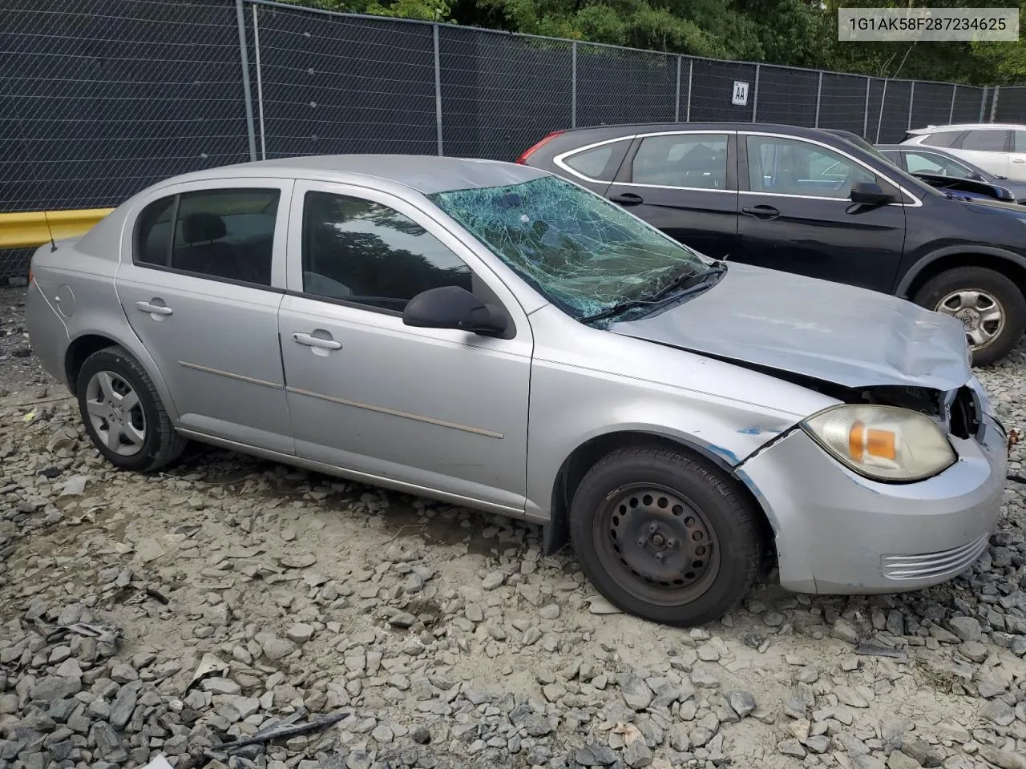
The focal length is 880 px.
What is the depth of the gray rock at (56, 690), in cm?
296.3
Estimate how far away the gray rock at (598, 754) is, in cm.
268.9
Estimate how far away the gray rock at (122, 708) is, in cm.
288.9
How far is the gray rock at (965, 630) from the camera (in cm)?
321.7
